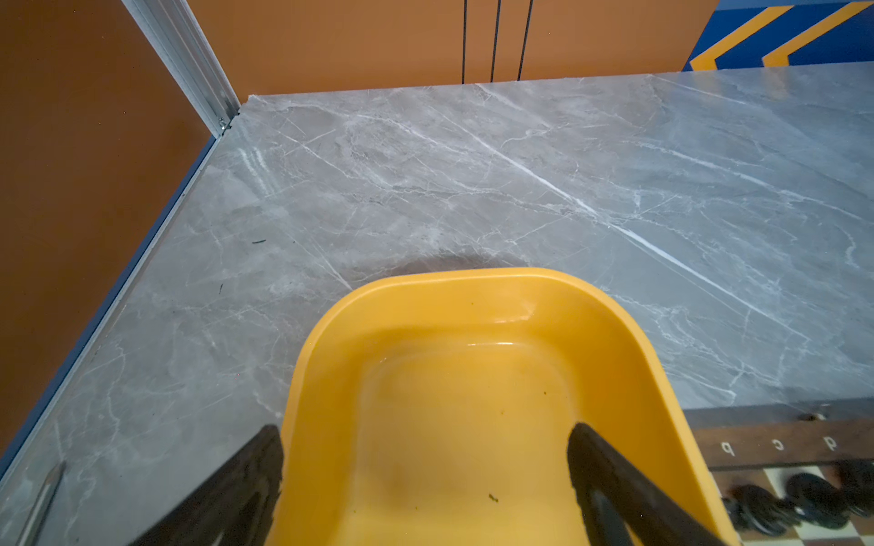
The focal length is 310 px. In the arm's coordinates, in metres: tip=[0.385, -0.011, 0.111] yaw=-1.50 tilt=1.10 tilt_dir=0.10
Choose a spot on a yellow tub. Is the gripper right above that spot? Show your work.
Yellow tub: pixel (473, 302)
Spot straight below the gripper: (433, 473)
Error right in the image ≈ 0.026 m
Error up in the image ≈ 0.076 m
Image right, in the arm's axes = (cos(yaw), sin(yaw)) = (cos(-1.50), sin(-1.50)) = (0.071, -0.997)
Image up, in the arm's axes = (-sin(yaw), cos(yaw)) = (0.997, 0.071)
Move = error right × image right + error up × image up = 0.026 × (0.071, -0.997) + 0.076 × (0.997, 0.071) = (0.078, -0.021) m
Goal = tip + move = (0.385, -0.011) + (0.078, -0.021) = (0.463, -0.032) m
Distance to move = √(0.078² + (-0.021)²) = 0.081 m
Lined up (within 0.02 m)? 0.081 ≥ 0.02, so no
